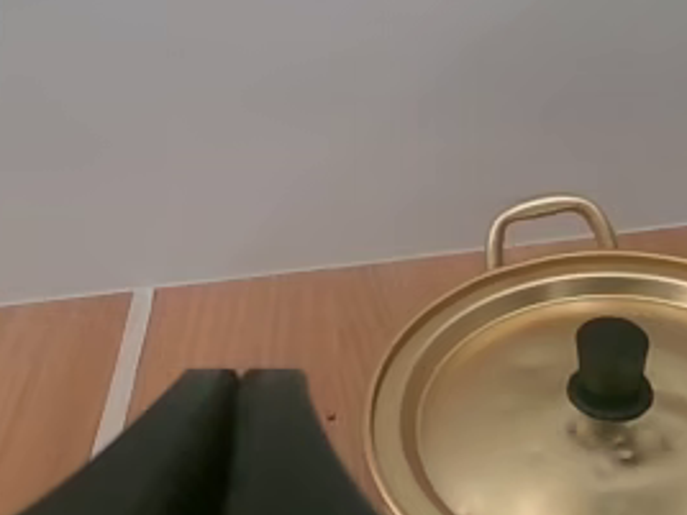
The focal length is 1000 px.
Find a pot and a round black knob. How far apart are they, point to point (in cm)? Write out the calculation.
Pot: at (634, 447), depth ≈ 31.5 cm
Round black knob: at (606, 388), depth ≈ 32.3 cm
Gap across the image ≈ 1.9 cm
Depth gap = 32.3 − 31.5 = 0.8 cm
Total distance = √(gap across the image² + depth gap²) = √(1.9² + 0.8²) = 2.1 cm
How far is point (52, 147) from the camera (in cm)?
51.8
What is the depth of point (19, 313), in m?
0.557
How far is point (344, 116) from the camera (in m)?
0.510
